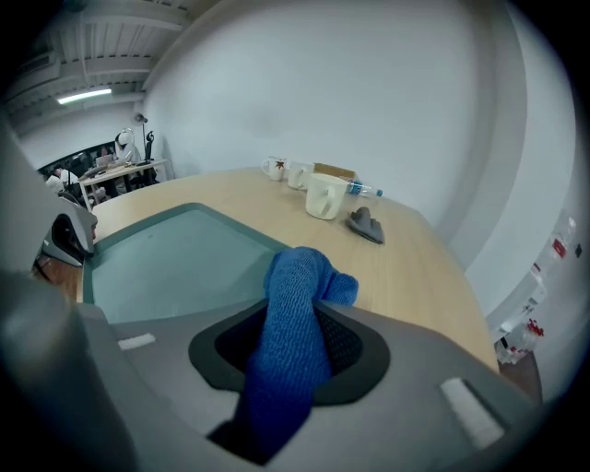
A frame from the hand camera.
distance camera to the cloth at pixel (x=293, y=331): 67 millimeters.
distance camera to the tray at pixel (x=175, y=258): 154 millimeters.
closer one (pixel (x=183, y=188), pixel (x=407, y=259)): Pixel (x=407, y=259).
far object pixel (x=206, y=165) vs pixel (x=360, y=165): Pixel (x=206, y=165).
